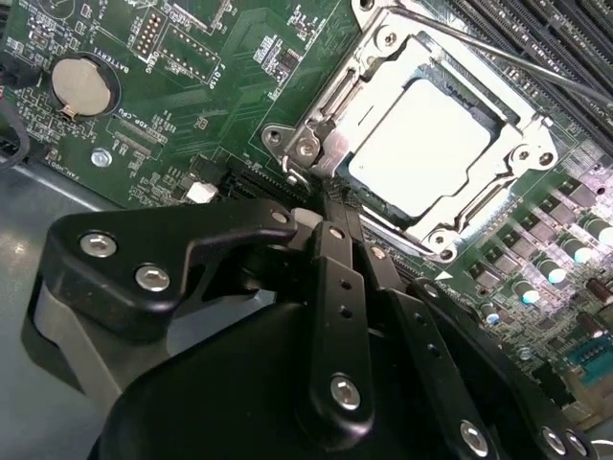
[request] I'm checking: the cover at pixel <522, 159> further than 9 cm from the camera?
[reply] yes
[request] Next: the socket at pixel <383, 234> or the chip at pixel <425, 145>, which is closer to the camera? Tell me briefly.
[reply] Looks like the chip.
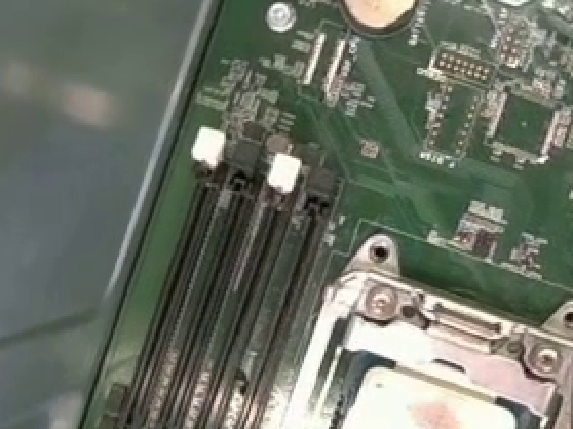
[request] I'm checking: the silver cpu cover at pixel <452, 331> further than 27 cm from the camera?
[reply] no
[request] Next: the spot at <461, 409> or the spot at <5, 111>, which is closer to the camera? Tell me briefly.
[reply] Looks like the spot at <5, 111>.
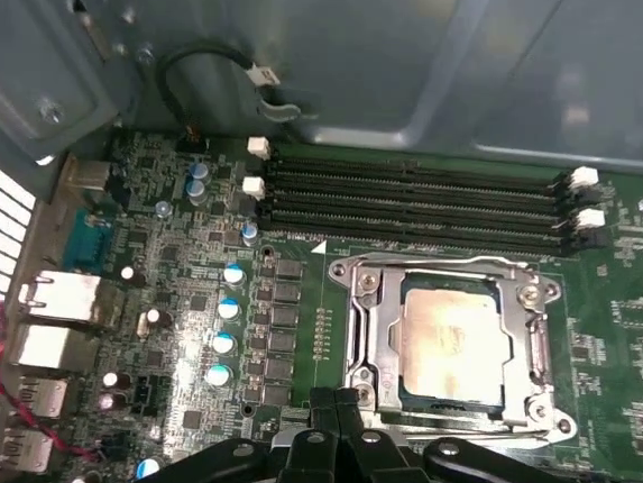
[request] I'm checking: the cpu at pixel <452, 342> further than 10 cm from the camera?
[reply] yes
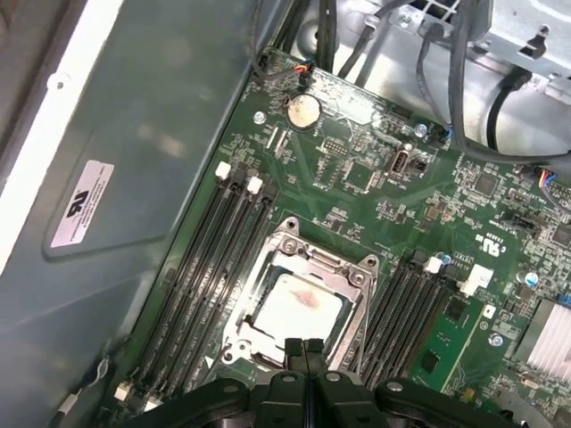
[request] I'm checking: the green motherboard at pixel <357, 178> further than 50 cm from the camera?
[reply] no
